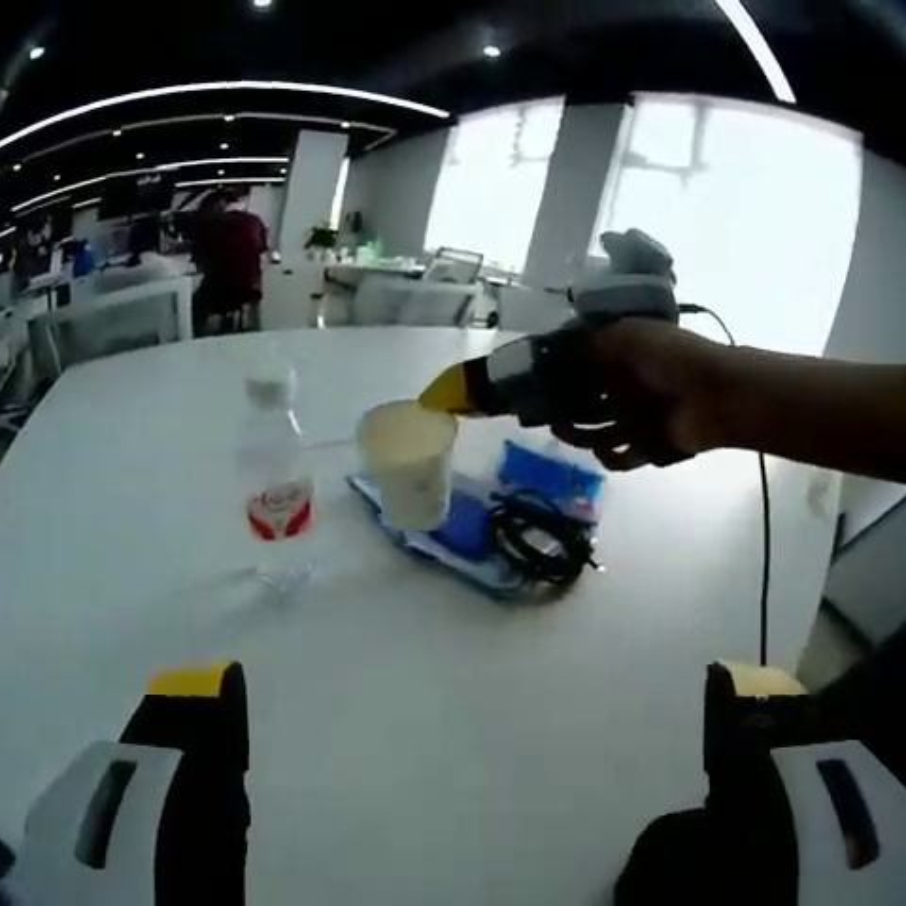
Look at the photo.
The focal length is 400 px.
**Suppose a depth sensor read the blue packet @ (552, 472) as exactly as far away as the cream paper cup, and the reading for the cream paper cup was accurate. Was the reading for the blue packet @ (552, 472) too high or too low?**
too low

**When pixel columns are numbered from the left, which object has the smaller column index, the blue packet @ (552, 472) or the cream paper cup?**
the cream paper cup

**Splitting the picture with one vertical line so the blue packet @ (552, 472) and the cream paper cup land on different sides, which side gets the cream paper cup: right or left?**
left

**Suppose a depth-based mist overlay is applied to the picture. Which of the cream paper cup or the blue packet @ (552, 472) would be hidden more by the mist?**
the blue packet

